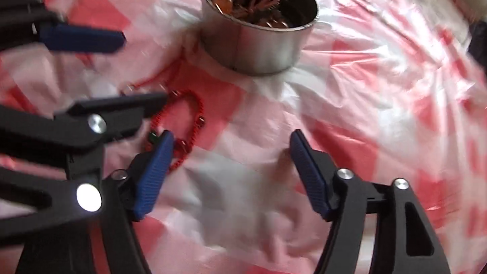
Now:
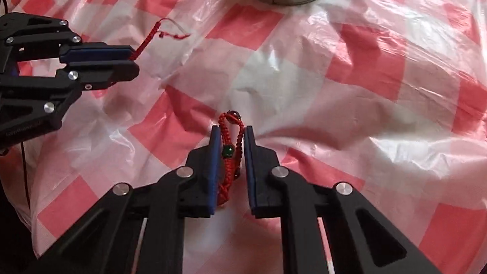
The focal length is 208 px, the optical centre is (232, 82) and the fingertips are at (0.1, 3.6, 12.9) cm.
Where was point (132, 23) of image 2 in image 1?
[48, 58]
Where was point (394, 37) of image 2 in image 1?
[370, 146]
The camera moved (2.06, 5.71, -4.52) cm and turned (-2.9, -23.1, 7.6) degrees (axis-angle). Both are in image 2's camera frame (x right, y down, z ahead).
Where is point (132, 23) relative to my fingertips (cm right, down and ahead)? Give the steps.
Match in image 1: (48, 58)
Lens distortion: too large to triangulate
Depth by eye ≈ 21.0 cm
Right of the camera ≈ -11.4 cm
Down from the camera ≈ -6.8 cm
From the fingertips = (right, down, depth) - fingertips = (-11.4, -6.8, 21.0) - (0.1, 3.6, 12.9) = (-11.5, -10.4, 8.1) cm
Is that point where the fingertips would close? no
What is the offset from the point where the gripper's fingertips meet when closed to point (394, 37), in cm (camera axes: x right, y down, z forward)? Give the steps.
Match in image 1: (370, 146)
Lens distortion: large, but it has little effect on this depth
Without the rotation = (370, 146) rotated by (2.9, 23.1, -7.6) degrees = (556, 129)
Disparity in x = 556 - 394 = 162 px
Pixels from centre = 556 - 232 = 324 px
Depth = (focal length · move right - pixels from centre · move ahead) / disparity = (208 · 2.06 - 324 · (-4.52)) / 162 = (428.48 - (-1464.48)) / 162 = 1892.96 / 162 = 11.7 cm
Right of the camera ≈ 12.0 cm
Down from the camera ≈ -3.4 cm
From the fingertips = (right, down, depth) - fingertips = (12.0, -3.4, 11.7) - (0.1, 3.6, 12.9) = (11.9, -7.0, -1.2) cm
Is that point where the fingertips would close? no
